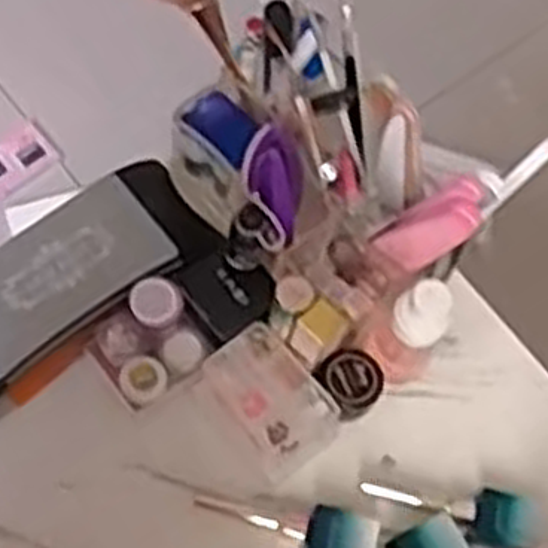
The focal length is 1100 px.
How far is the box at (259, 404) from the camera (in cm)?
68.6
